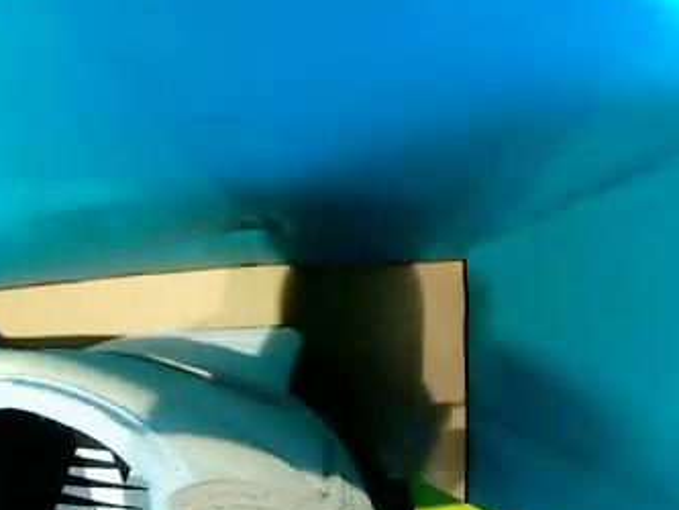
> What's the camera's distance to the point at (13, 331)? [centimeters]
It's about 14.0 centimeters away.
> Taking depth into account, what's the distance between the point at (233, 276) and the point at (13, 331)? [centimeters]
I get 10.2 centimeters.
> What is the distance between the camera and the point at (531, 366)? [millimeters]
I'd say 105 millimeters.
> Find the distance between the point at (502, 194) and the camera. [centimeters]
Estimated at 8.2 centimeters.
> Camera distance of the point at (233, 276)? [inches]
The point at (233, 276) sits about 5.9 inches away.
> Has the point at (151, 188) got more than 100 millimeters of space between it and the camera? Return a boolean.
false
